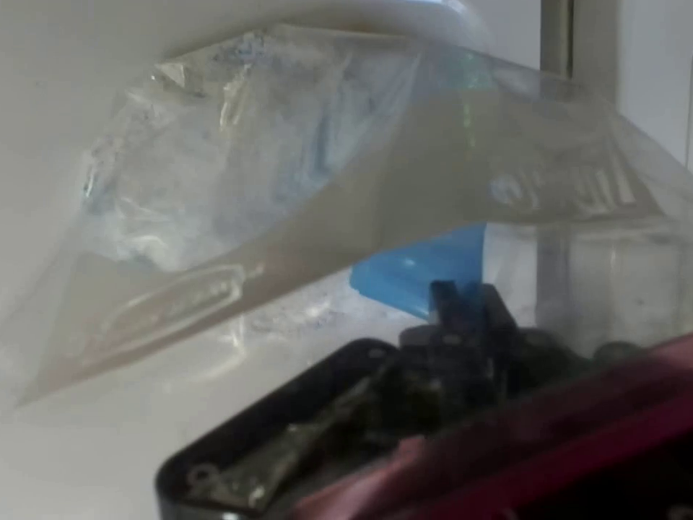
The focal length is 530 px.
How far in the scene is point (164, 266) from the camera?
0.25 metres

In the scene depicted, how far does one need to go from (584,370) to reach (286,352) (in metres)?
0.20

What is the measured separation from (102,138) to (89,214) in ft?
0.10

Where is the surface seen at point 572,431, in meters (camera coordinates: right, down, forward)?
(0.040, 0.030, 0.092)

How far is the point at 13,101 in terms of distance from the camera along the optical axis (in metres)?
0.21

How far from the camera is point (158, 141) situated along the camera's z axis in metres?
0.24

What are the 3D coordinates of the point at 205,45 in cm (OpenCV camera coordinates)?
(-6.1, -9.3, 23.3)

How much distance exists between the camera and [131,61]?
22.3cm

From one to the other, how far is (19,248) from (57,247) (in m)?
0.01

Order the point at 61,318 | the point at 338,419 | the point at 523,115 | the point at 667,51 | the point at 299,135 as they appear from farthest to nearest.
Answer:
the point at 667,51
the point at 523,115
the point at 299,135
the point at 61,318
the point at 338,419

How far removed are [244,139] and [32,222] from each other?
0.315 feet

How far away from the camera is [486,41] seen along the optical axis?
289mm

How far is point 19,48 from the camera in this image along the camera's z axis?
206 mm

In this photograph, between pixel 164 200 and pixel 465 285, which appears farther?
pixel 164 200

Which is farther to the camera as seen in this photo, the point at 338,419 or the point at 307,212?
the point at 307,212

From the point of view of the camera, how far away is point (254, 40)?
24.2cm

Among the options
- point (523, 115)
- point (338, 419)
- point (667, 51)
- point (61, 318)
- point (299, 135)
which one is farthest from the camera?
point (667, 51)

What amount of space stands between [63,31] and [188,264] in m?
0.11

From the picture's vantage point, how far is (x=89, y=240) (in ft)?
0.76

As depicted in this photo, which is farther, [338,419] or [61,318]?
[61,318]

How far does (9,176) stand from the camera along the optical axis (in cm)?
21.1

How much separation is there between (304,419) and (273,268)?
178mm

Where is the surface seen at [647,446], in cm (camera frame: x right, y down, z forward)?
(4.9, 3.0, 8.4)
